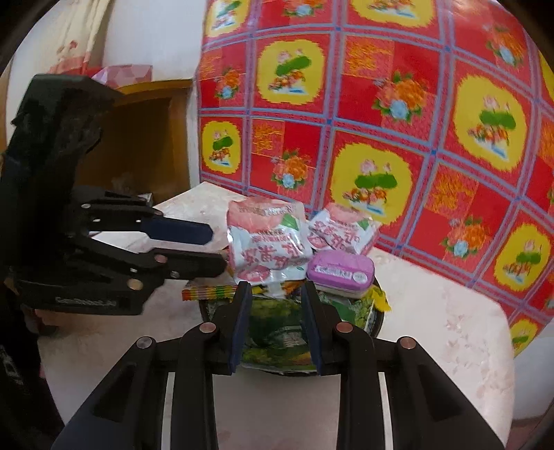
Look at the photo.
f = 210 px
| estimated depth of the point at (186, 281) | 0.207 m |
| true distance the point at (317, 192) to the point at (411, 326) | 0.234 m |
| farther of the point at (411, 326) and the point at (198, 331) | the point at (411, 326) |
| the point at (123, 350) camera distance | 0.127 m |
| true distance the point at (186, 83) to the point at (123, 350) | 0.481 m |
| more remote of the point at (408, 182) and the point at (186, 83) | the point at (186, 83) |
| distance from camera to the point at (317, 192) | 0.326 m |
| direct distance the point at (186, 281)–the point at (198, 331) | 0.151 m |
